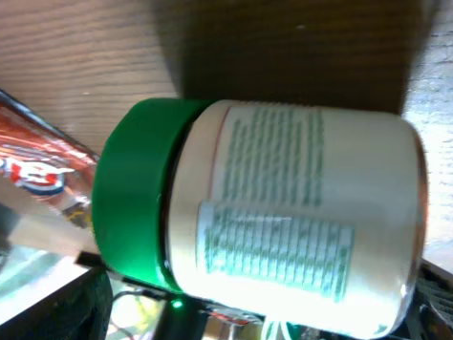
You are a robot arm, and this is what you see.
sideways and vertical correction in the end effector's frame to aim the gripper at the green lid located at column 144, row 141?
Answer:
1.1 inches to the left, 1.7 inches up
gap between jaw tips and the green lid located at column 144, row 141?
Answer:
2.0 inches
